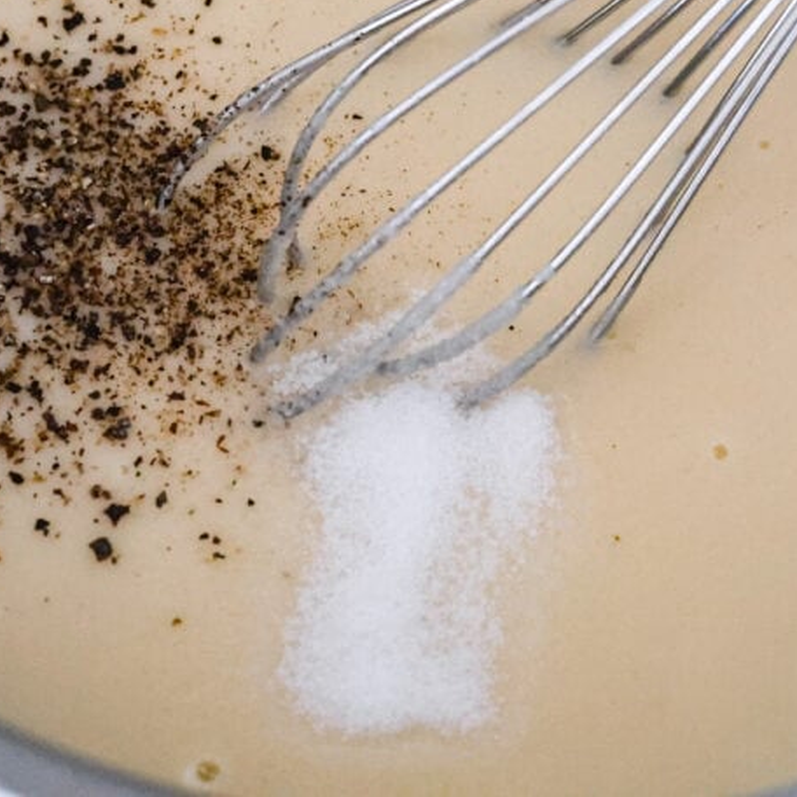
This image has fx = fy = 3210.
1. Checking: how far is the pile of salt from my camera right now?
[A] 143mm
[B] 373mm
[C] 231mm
B
